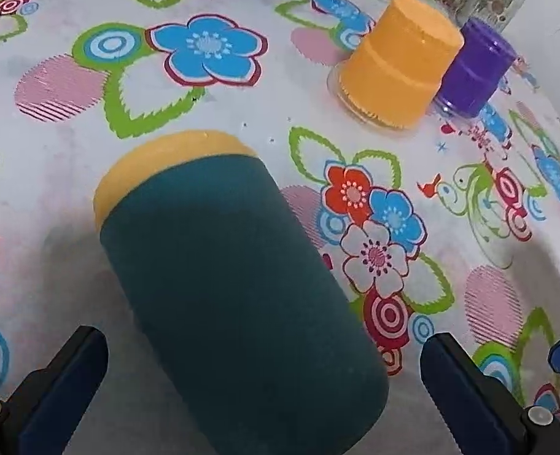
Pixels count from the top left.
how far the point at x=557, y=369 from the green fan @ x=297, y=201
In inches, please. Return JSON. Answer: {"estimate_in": null}
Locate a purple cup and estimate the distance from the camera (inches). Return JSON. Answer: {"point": [475, 69], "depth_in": 10.2}
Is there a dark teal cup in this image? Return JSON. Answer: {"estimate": true}
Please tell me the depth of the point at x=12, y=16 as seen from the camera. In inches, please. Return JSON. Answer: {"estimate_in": 7.7}
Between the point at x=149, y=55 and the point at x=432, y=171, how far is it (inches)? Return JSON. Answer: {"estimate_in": 8.1}
